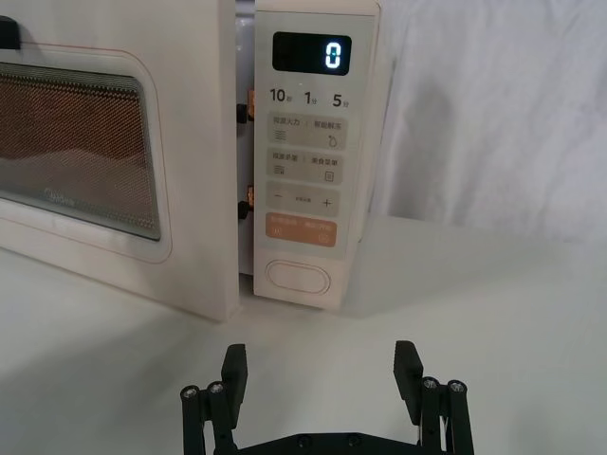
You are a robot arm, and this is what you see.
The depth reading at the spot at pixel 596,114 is 21 inches.
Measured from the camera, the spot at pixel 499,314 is 14 inches away.
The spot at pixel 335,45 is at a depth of 10 inches.
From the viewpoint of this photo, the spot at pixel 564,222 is 23 inches away.
